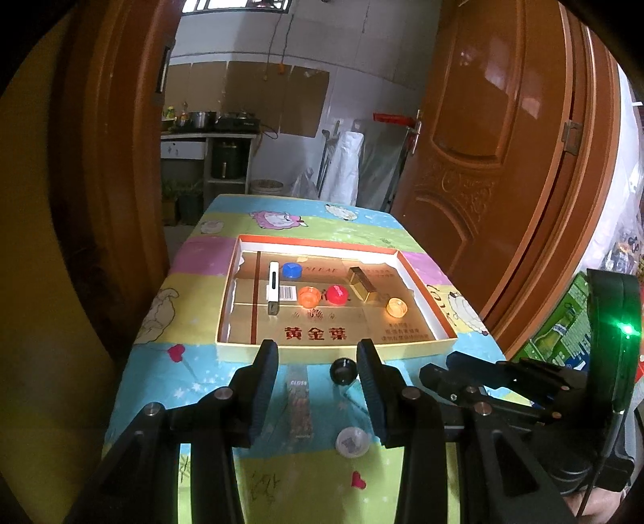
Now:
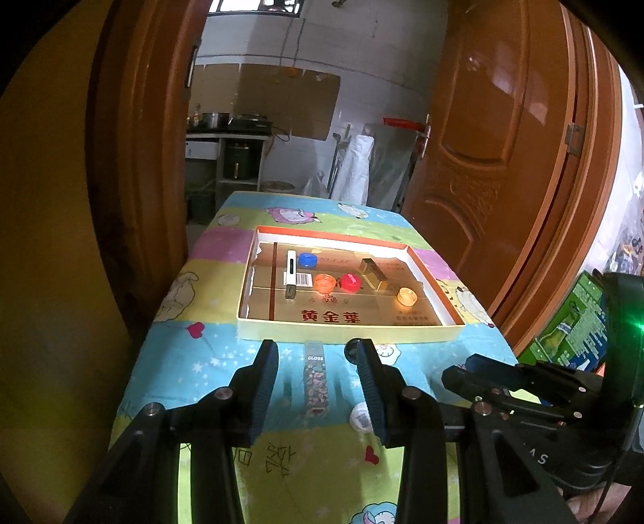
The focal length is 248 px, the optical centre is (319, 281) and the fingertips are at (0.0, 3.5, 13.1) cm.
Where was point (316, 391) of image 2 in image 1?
[299, 419]
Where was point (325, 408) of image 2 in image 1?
[309, 436]
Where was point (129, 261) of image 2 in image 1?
[103, 282]
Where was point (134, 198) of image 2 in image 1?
[104, 216]
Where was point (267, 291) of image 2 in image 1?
[248, 307]
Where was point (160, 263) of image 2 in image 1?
[138, 280]
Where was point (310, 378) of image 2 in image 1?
[293, 404]
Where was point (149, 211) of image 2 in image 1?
[122, 227]
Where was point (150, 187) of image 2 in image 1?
[122, 202]
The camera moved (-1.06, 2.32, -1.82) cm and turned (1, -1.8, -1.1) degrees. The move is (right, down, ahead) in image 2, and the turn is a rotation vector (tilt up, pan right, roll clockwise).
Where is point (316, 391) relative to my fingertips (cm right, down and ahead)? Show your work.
Same point in image 1: (299, 419)
Lens distortion: too large to triangulate
Depth ≈ 20.8 cm
Right of the camera ≈ -0.3 cm
Down from the camera ≈ 9.9 cm
From the fingertips = (right, down, depth) − fingertips = (-0.3, 9.9, 20.8) − (0.0, 3.5, 13.1) = (-0.3, 6.4, 7.7) cm
If I closed now, would that point be between the fingertips? no
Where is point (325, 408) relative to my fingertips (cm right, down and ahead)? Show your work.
Same point in image 1: (309, 436)
Lens distortion: too large to triangulate
Depth ≈ 19.7 cm
Right of the camera ≈ 0.5 cm
Down from the camera ≈ 11.1 cm
From the fingertips = (right, down, depth) − fingertips = (0.5, 11.1, 19.7) − (0.0, 3.5, 13.1) = (0.5, 7.6, 6.6) cm
If I closed now, would that point be between the fingertips? no
